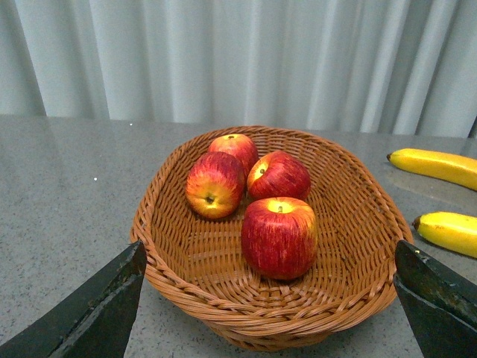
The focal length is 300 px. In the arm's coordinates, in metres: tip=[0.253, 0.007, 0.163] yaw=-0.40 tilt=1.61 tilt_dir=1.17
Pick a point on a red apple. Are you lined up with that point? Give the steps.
Red apple: at (279, 174)
Where the gripper would land if lowered straight down: below the picture
Offset right in the picture ≈ 0.038 m
Offset up in the picture ≈ 0.201 m
Picture right, in the arm's axes = (cos(yaw), sin(yaw)) = (cos(-0.40), sin(-0.40)) = (0.921, -0.389)
Picture up, in the arm's axes = (-sin(yaw), cos(yaw)) = (0.389, 0.921)
Move = offset right · picture right + offset up · picture up = 0.038 · (0.921, -0.389) + 0.201 · (0.389, 0.921) = (0.113, 0.170) m
New position = tip + move = (0.253, 0.007) + (0.113, 0.170) = (0.366, 0.177) m
Length of the move = √(0.113² + 0.170²) = 0.204 m
Lined up (within 0.02 m)? 0.204 ≥ 0.02, so no
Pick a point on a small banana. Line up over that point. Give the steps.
Small banana: at (451, 230)
Where the gripper would land if lowered straight down: below the picture
Offset right in the picture ≈ 0.222 m
Offset up in the picture ≈ 0.172 m
Picture right, in the arm's axes = (cos(yaw), sin(yaw)) = (cos(-0.40), sin(-0.40)) = (0.921, -0.389)
Picture up, in the arm's axes = (-sin(yaw), cos(yaw)) = (0.389, 0.921)
Move = offset right · picture right + offset up · picture up = 0.222 · (0.921, -0.389) + 0.172 · (0.389, 0.921) = (0.271, 0.072) m
New position = tip + move = (0.253, 0.007) + (0.271, 0.072) = (0.524, 0.079) m
Length of the move = √(0.271² + 0.072²) = 0.280 m
Already lined up (within 0.02 m)? 0.280 ≥ 0.02, so no
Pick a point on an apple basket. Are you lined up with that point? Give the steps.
Apple basket: at (197, 268)
Where the gripper would land if lowered straight down: below the picture
Offset right in the picture ≈ -0.040 m
Offset up in the picture ≈ 0.124 m
Picture right, in the arm's axes = (cos(yaw), sin(yaw)) = (cos(-0.40), sin(-0.40)) = (0.921, -0.389)
Picture up, in the arm's axes = (-sin(yaw), cos(yaw)) = (0.389, 0.921)
Move = offset right · picture right + offset up · picture up = -0.040 · (0.921, -0.389) + 0.124 · (0.389, 0.921) = (0.011, 0.130) m
New position = tip + move = (0.253, 0.007) + (0.011, 0.130) = (0.264, 0.137) m
Length of the move = √(0.011² + 0.130²) = 0.130 m
Lined up (within 0.02 m)? 0.130 ≥ 0.02, so no
